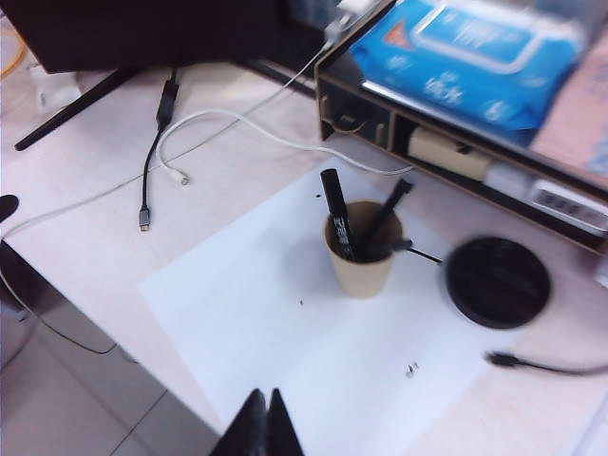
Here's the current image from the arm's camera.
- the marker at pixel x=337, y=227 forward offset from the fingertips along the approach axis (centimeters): 28.6
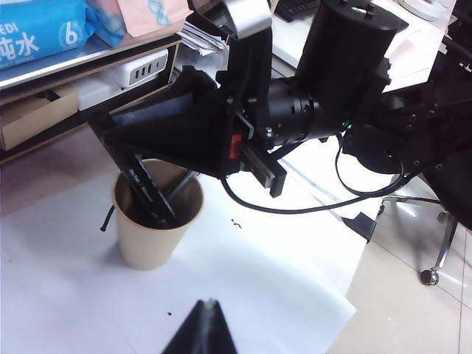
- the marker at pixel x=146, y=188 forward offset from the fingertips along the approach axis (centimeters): 15.6
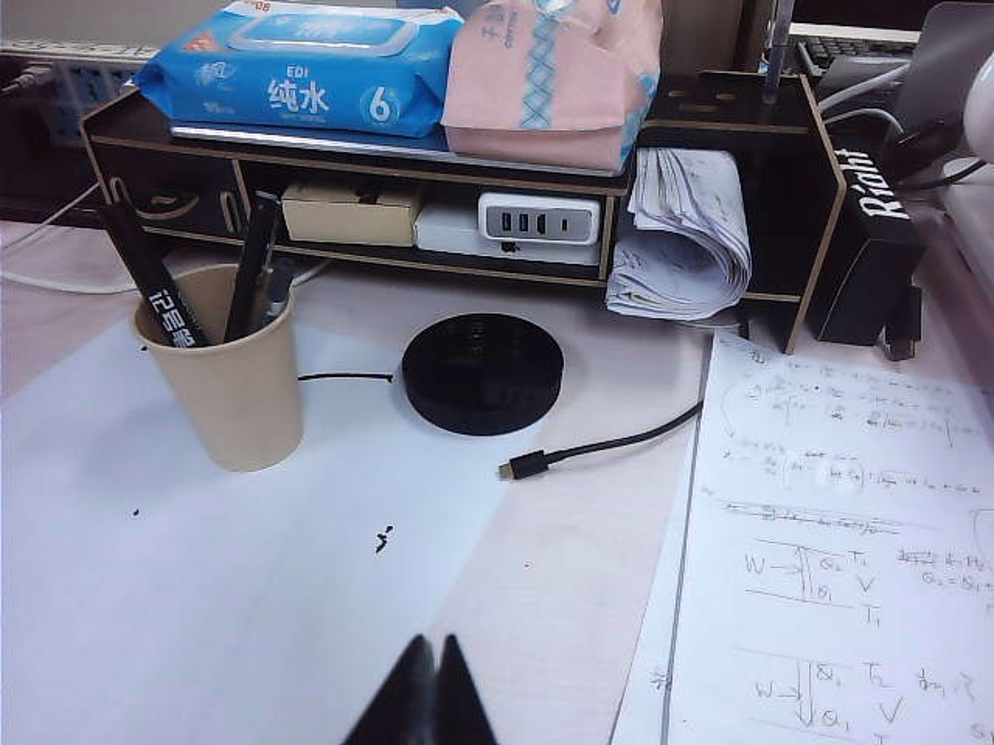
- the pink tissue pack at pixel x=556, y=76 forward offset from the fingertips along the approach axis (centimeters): 36.7
